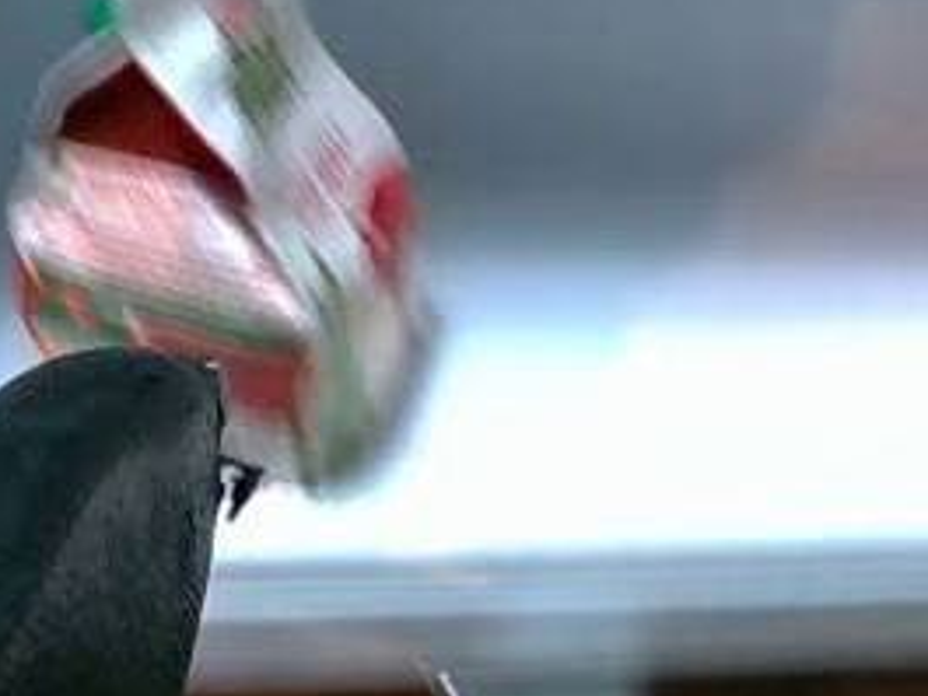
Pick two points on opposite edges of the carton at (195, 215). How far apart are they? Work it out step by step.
Actual size ≈ 8.6 cm
Opposite edges: (15, 293), (395, 130)
Size in pixels = √((395 − 15)² + (293 − 130)²) = 413 px
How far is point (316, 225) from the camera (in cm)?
27.2
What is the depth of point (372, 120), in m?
0.309
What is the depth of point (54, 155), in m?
0.256
